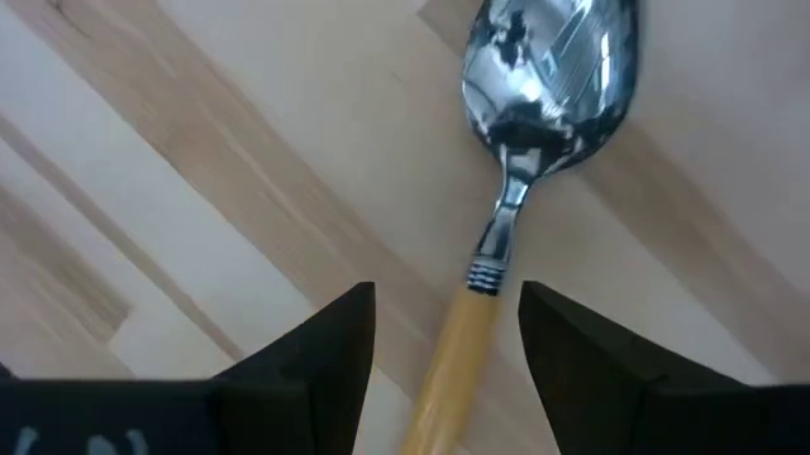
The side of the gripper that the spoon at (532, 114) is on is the right.
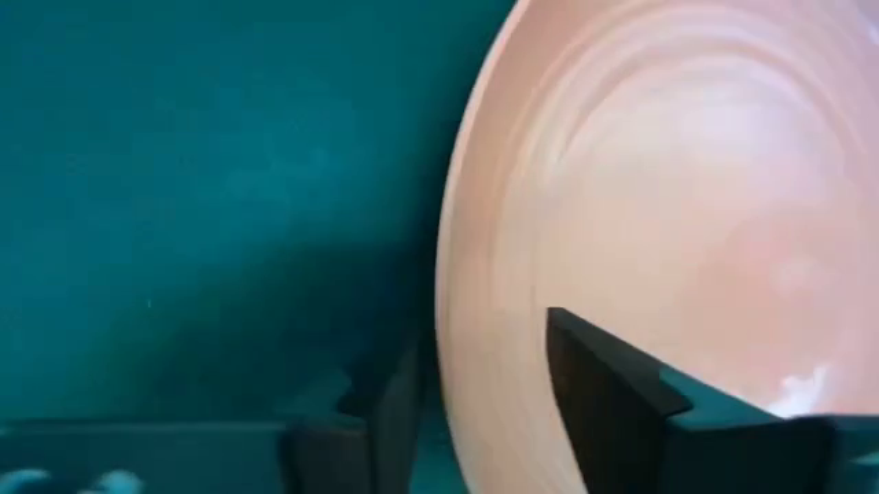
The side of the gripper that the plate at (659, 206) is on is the right.
